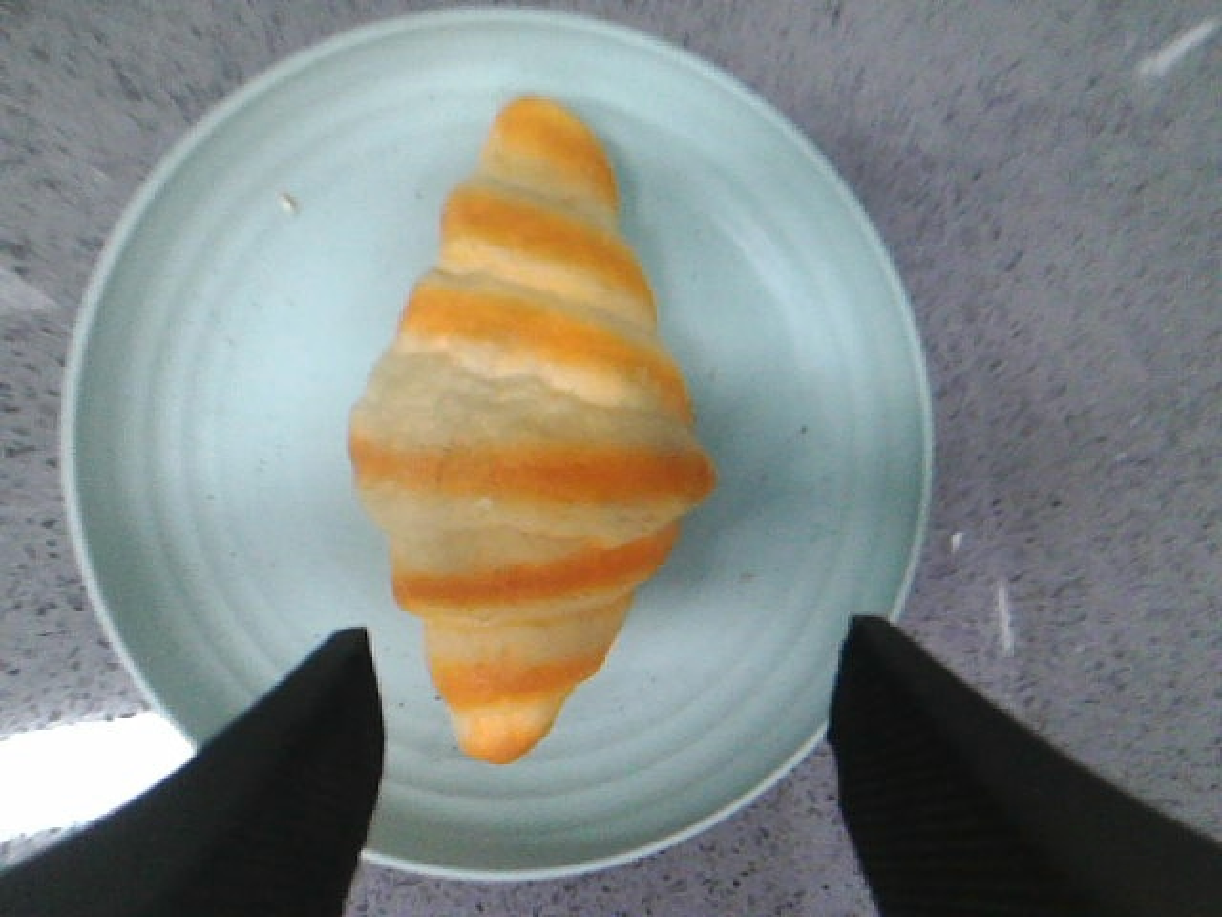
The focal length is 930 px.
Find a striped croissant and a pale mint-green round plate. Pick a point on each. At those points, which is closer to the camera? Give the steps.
Striped croissant: at (527, 457), depth: about 19.8 cm
Pale mint-green round plate: at (260, 266), depth: about 23.1 cm
Comparison: 19.8 < 23.1
Closer to the camera: striped croissant
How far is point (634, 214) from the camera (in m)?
0.26
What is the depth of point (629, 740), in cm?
24.0
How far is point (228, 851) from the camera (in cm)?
7.1
